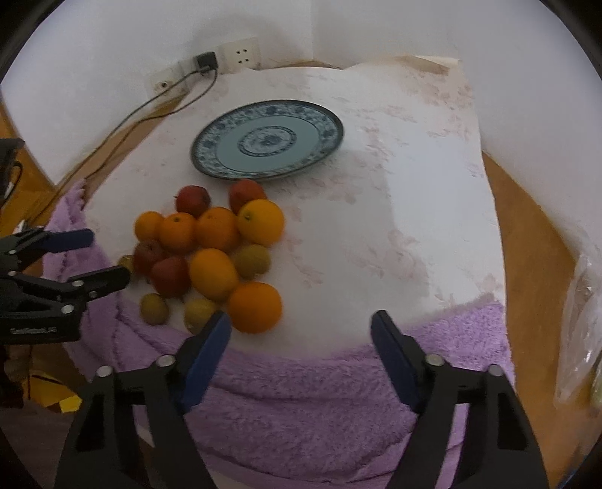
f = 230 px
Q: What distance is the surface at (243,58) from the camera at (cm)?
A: 37.9
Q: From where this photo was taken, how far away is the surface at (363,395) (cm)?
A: 11.4
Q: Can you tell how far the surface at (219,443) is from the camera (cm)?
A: 9.4
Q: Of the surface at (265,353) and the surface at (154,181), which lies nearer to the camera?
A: surface at (265,353)
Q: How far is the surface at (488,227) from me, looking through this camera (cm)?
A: 18.0
